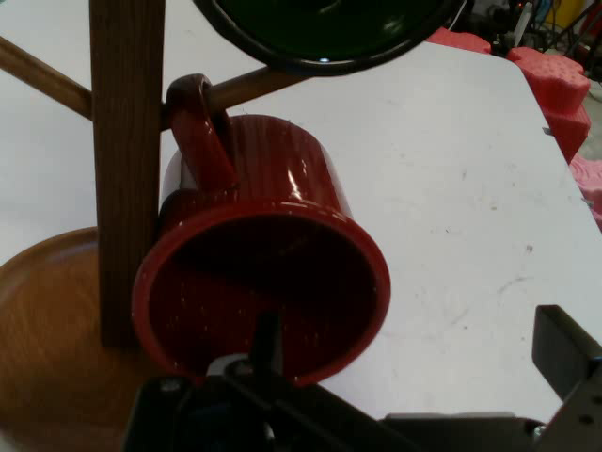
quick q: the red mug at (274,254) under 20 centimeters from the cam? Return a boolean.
False
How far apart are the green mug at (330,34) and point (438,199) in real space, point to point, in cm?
Approximately 31.3 centimeters
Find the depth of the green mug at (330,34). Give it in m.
Approximately 0.172 meters
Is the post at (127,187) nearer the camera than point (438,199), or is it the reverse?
The post at (127,187)
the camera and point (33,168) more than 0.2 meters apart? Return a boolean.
True
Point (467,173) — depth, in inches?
Approximately 19.8 inches
